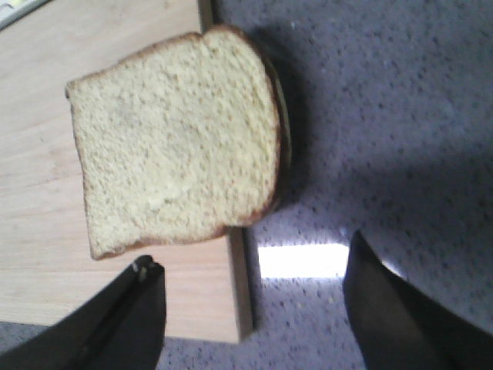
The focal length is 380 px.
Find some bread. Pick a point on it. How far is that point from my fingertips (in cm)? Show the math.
Where the fingertips would meet: at (253, 280), depth ≈ 11.7 cm
Bread: at (180, 130), depth ≈ 21.0 cm
Forward = object depth - fingertip depth = 21.0 - 11.7 = 9.3 cm
Right of the fingertips ≈ -3.8 cm
Down from the fingertips ≈ -5.7 cm
Total distance = √(forward² + right² + down²) = √(9.3² + (-3.8)² + (-5.7)²) = 11.6 cm
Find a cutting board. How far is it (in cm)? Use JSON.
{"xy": [69, 38], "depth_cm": 27.8}
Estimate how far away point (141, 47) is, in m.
0.248
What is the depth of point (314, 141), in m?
0.207
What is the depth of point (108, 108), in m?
0.237
